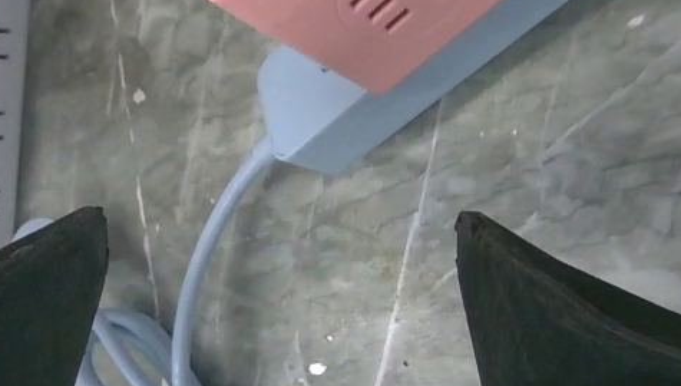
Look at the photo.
distance from the surface at <386, 345> to the surface at <194, 194>, in cm? Answer in JSON.
Answer:
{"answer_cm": 10.4}
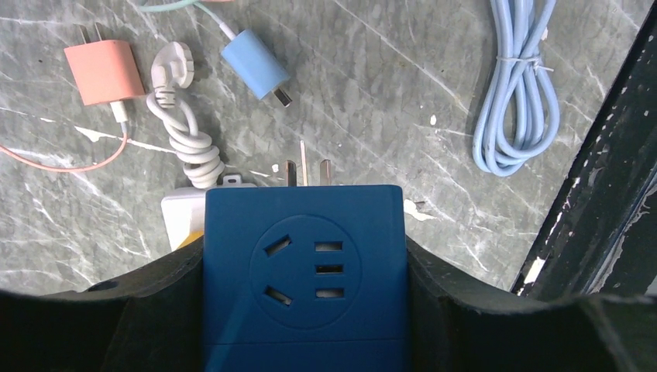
distance from the surface at <76, 259> to the surface at <627, 268>, in cm? Answer in JSON.
Answer:
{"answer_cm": 53.9}
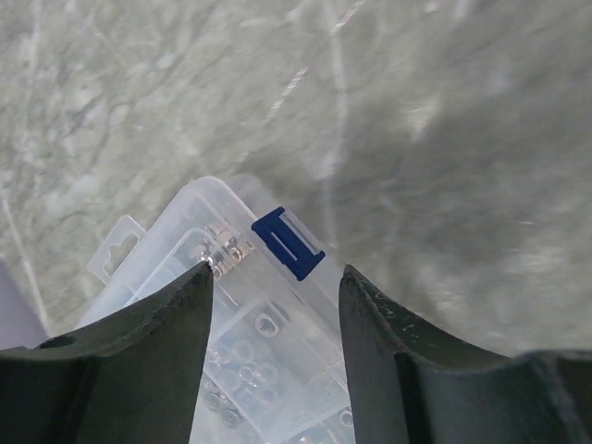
distance from the surface at <58, 140> to the surface at <169, 73>, in cm? Answer in JSON.
Answer:
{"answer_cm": 8.7}
